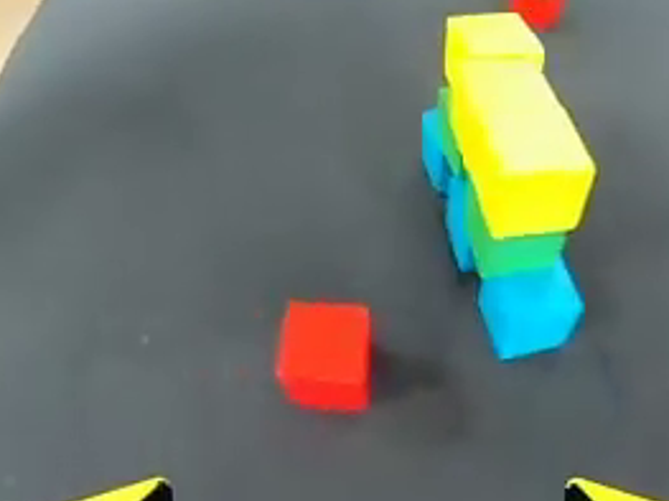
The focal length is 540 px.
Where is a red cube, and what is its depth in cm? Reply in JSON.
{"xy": [324, 362], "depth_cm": 18.2}
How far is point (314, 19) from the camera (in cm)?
34.7
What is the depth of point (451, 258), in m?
0.237
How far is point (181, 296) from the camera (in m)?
0.234
